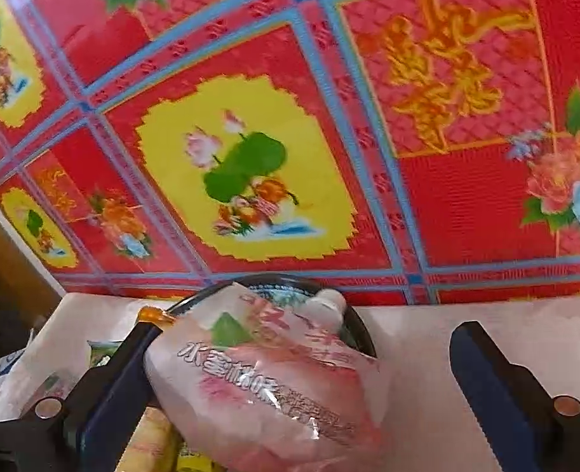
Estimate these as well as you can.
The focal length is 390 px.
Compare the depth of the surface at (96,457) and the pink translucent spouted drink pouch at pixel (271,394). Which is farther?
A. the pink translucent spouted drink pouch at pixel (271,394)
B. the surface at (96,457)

A. the pink translucent spouted drink pouch at pixel (271,394)

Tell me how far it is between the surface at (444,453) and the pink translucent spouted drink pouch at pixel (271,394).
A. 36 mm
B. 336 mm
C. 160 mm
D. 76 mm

D. 76 mm

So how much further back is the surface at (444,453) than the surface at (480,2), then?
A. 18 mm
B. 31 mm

B. 31 mm

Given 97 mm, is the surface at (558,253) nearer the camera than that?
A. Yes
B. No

B. No

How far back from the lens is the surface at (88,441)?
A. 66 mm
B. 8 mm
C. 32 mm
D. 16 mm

A. 66 mm

